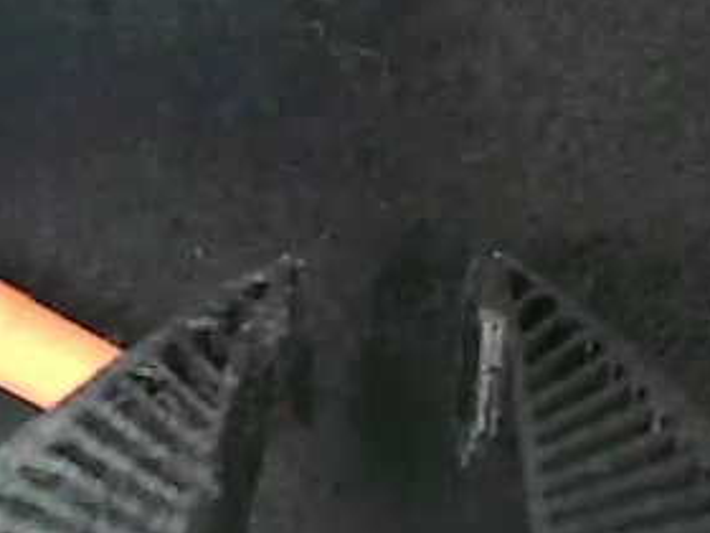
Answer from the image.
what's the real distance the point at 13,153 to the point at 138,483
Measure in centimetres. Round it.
6 cm
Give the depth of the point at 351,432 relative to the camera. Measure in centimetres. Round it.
15 cm
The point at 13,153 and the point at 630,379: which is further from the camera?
the point at 13,153
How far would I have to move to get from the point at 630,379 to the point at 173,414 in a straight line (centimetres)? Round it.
4 cm
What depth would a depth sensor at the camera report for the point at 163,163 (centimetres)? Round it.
14 cm
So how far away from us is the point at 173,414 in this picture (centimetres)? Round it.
11 cm
